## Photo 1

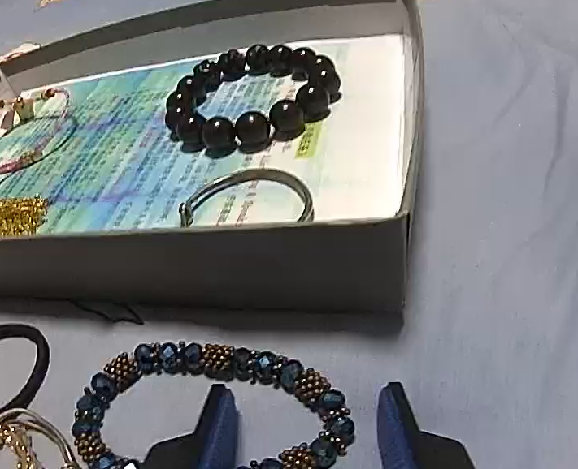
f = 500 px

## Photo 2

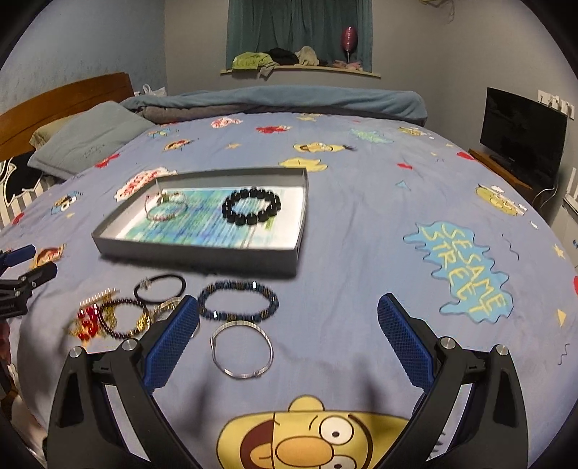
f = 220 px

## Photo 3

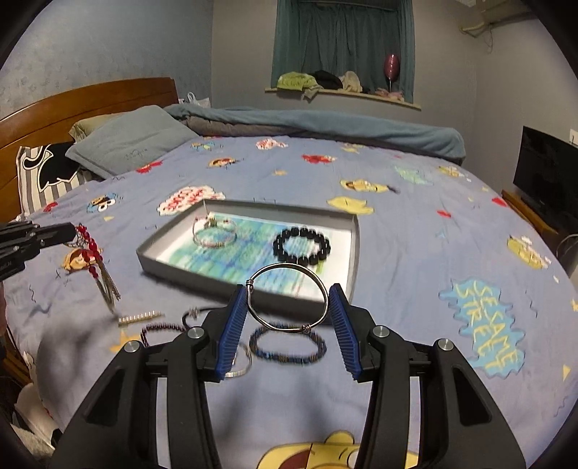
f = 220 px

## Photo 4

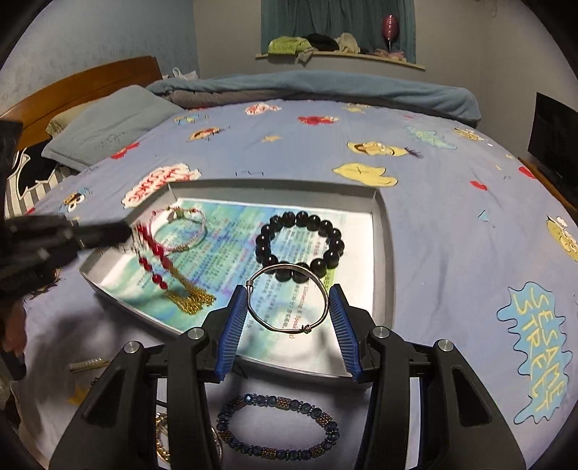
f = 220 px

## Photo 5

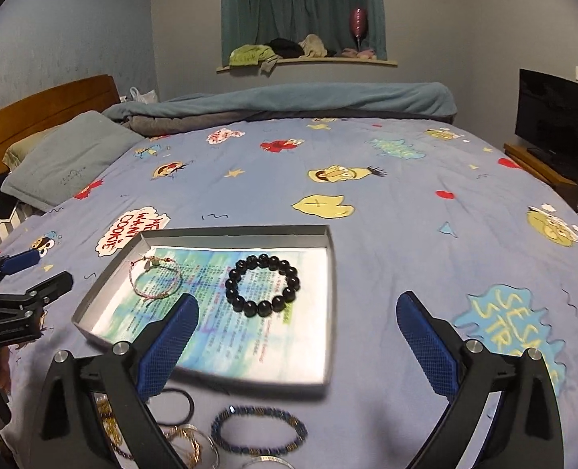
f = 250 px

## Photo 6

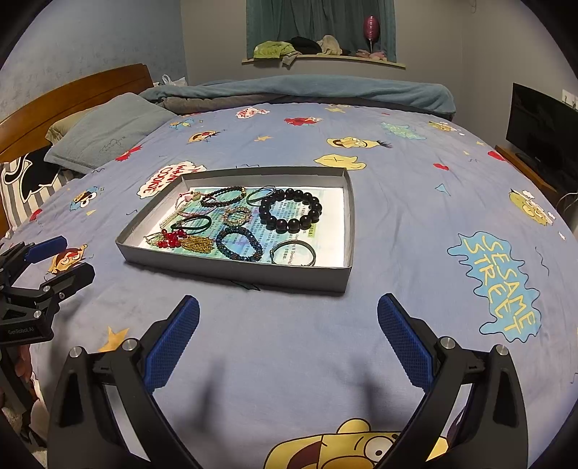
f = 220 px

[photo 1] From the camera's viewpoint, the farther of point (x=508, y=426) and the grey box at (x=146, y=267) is the grey box at (x=146, y=267).
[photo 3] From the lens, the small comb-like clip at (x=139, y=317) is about 8 in away.
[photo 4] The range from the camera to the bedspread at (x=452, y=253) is 7 in.
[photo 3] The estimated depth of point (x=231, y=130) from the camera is 44 in.
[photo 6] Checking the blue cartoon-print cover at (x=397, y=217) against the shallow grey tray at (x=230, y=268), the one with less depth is the shallow grey tray.
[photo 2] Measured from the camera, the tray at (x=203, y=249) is 8 in away.
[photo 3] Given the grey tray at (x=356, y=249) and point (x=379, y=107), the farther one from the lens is point (x=379, y=107).
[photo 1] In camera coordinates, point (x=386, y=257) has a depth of 5 in.
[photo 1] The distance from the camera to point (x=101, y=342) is 6 in.
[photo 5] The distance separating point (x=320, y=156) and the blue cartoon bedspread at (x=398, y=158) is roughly 8 in.
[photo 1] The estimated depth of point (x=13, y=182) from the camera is 9 in.
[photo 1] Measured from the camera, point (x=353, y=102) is 8 in away.
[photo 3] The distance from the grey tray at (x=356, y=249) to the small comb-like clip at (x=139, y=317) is 11 in.
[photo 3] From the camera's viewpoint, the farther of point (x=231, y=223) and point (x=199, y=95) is point (x=199, y=95).
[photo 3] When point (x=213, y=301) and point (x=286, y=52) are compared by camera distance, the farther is point (x=286, y=52).
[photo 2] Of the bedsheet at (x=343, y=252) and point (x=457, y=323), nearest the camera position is point (x=457, y=323).
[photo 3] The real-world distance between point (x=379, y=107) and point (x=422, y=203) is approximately 76 in.
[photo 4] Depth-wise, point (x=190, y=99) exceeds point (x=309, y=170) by 24 in.
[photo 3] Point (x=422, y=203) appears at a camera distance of 18 in.
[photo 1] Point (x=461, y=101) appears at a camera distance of 8 in.
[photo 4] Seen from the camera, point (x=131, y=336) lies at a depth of 6 in.
